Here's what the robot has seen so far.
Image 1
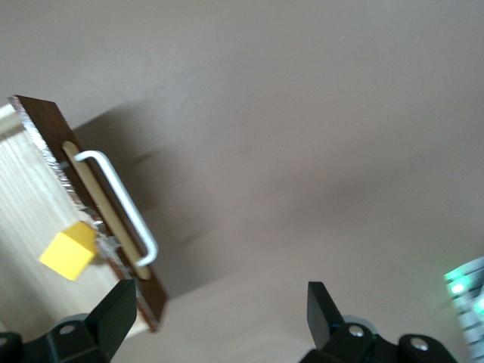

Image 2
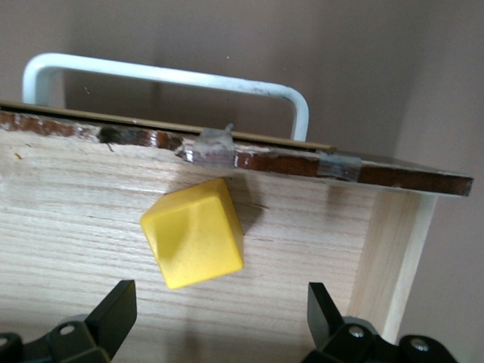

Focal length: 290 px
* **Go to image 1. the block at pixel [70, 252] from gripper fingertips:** 0.292 metres.
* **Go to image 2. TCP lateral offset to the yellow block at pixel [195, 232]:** Left by 0.017 metres.
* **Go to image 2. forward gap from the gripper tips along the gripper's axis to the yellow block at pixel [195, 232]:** 0.009 metres.
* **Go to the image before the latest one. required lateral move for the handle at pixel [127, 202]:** Left.
